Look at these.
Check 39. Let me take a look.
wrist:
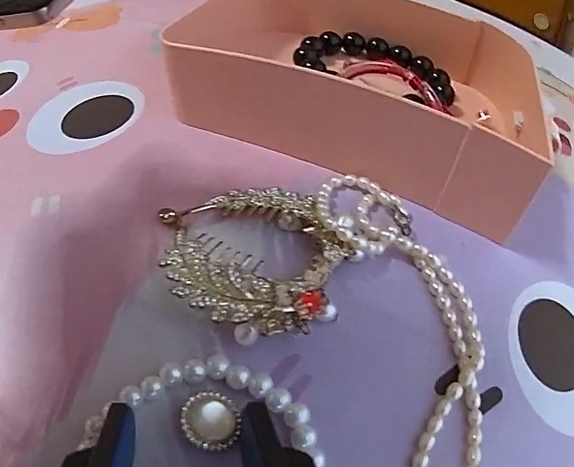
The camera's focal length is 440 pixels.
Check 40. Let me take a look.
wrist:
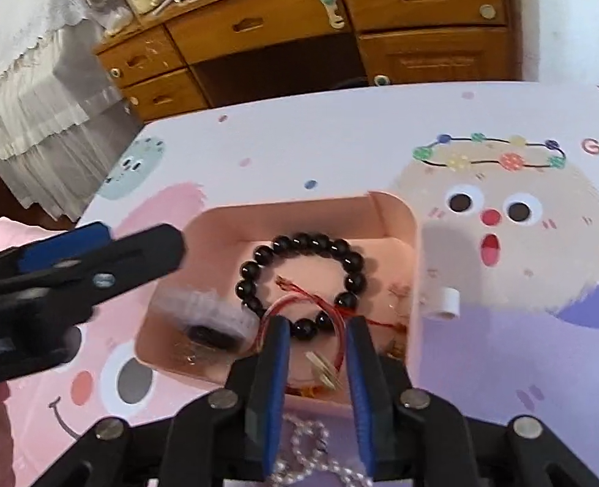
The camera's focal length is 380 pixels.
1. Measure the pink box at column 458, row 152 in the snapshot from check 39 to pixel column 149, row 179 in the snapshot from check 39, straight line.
My estimate is 13.1 cm.
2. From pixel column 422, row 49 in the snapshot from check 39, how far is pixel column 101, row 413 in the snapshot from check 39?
Straight line: 26.7 cm.
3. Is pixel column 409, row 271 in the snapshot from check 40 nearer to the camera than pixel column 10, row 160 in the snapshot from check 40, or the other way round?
The closer one is pixel column 409, row 271 in the snapshot from check 40.
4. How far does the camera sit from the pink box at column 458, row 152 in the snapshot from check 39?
Its depth is about 15.9 cm.
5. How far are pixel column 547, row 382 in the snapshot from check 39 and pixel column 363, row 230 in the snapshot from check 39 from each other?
That's roughly 9.6 cm.
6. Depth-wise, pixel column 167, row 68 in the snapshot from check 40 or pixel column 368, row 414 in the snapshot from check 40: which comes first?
Pretty sure it's pixel column 368, row 414 in the snapshot from check 40.
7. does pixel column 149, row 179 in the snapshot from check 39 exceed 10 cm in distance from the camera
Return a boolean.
true
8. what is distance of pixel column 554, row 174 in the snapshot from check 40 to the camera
About 23.7 cm.
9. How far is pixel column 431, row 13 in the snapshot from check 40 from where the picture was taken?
I'd say 62.3 cm.
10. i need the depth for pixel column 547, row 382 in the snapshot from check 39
Approximately 14.0 cm.
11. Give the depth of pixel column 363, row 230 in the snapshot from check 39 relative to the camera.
The camera is 17.2 cm from pixel column 363, row 230 in the snapshot from check 39.
